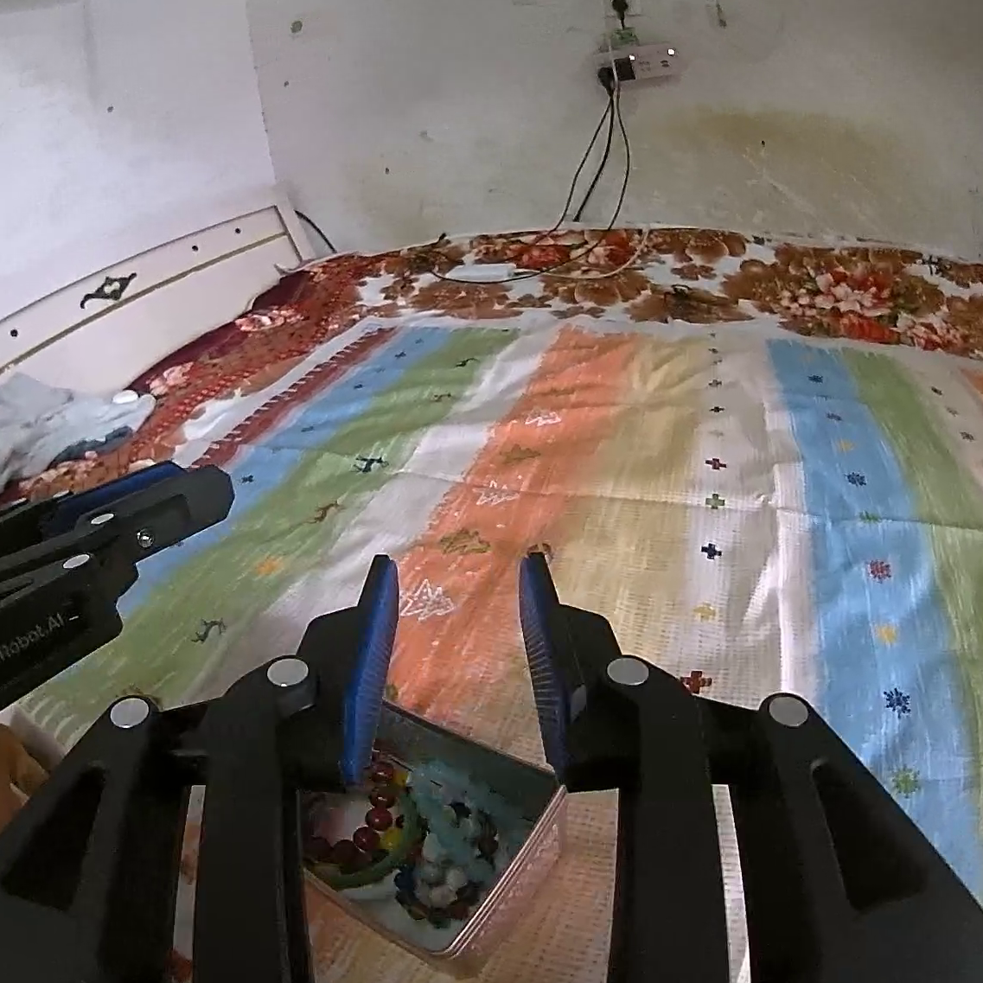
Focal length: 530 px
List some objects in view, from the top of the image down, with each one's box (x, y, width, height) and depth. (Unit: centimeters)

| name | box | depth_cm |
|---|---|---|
| white power strip | [595, 44, 85, 40] | 81.3 |
| metal box | [305, 702, 261, 276] | 24.0 |

